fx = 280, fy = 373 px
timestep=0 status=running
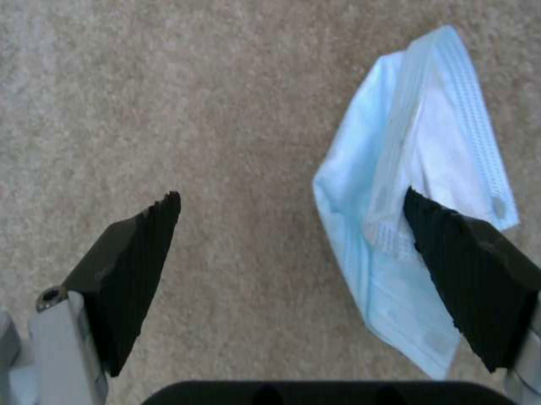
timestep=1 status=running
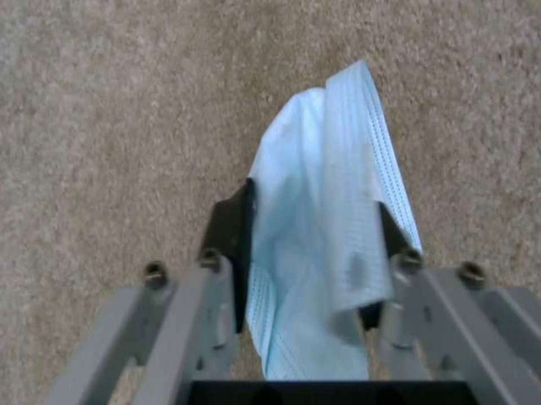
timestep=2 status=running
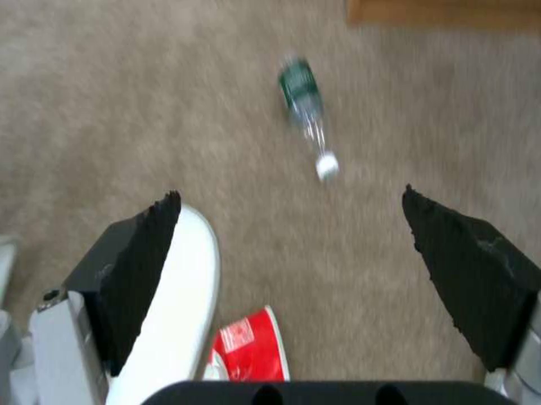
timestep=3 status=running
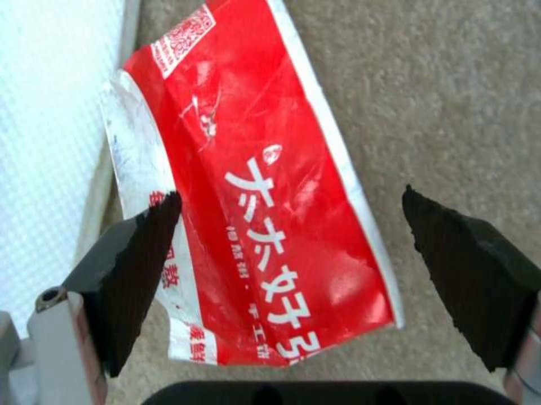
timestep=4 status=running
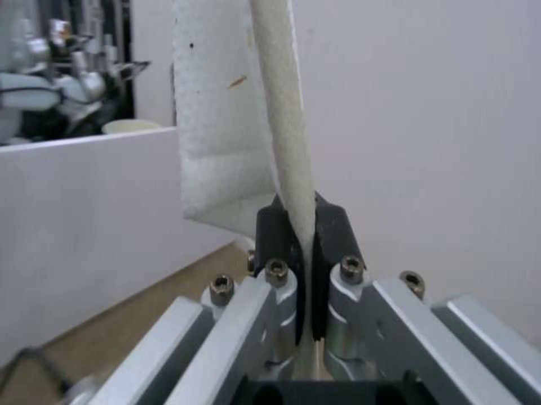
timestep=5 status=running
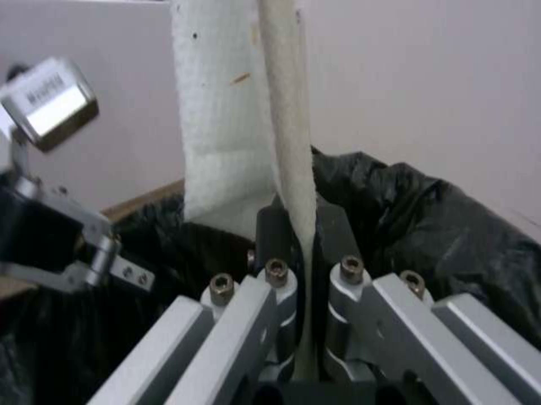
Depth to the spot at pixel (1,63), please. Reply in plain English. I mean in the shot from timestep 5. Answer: Maybe 0.523 metres.
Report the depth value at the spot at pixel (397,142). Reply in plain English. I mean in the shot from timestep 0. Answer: Around 0.132 metres.
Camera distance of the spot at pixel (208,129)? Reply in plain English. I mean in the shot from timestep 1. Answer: I'd estimate 0.142 metres.
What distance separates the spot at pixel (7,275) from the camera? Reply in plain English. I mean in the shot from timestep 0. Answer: Maybe 0.157 metres.
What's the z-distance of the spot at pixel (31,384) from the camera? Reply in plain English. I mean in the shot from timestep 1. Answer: About 0.139 metres.
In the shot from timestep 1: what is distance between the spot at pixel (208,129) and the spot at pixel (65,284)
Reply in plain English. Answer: I'd say 0.094 metres.
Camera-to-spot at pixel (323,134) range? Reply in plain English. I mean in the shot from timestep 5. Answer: About 1.073 metres from the camera.
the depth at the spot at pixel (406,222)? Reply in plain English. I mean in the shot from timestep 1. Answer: Around 0.133 metres.
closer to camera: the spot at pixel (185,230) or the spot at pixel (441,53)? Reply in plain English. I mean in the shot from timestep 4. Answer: That would be the spot at pixel (441,53).
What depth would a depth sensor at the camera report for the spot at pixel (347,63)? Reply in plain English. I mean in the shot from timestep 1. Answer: The spot at pixel (347,63) sits about 0.144 metres away.
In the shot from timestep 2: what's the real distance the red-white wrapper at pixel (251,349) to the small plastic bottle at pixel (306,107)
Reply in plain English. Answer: ~0.273 metres
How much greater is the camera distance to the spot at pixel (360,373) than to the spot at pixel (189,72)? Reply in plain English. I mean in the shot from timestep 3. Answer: Roughly 0.025 metres.
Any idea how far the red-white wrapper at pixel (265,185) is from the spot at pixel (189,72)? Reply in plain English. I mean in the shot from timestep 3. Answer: Close to 0.053 metres.
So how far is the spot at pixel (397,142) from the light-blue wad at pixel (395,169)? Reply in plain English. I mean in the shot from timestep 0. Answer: ~0.012 metres
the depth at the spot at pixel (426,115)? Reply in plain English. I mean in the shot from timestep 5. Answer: Approximately 0.772 metres.
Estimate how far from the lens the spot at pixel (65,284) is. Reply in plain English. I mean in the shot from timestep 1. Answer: The depth is 0.138 metres.
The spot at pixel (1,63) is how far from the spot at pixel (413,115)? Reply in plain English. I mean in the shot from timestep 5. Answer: Around 0.972 metres.
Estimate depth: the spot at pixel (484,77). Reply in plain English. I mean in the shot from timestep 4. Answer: Looks like 0.624 metres.
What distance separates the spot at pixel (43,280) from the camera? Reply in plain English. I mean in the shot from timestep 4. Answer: It's roughly 0.671 metres from the lens.
